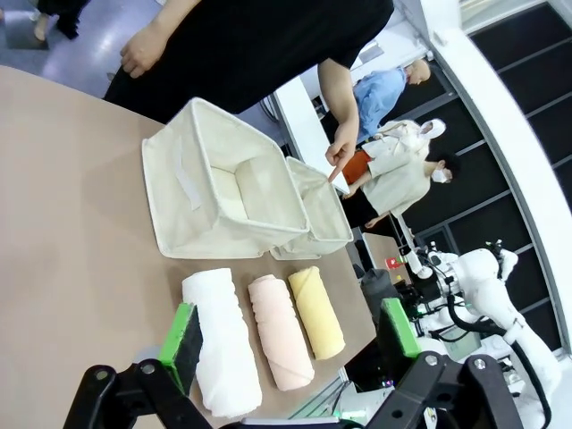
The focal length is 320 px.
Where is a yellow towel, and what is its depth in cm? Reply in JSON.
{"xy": [318, 317], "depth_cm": 69.5}
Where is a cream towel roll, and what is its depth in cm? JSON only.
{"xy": [281, 334], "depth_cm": 54.6}
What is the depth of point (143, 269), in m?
0.422
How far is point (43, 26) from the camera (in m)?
1.144
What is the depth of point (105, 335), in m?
0.327
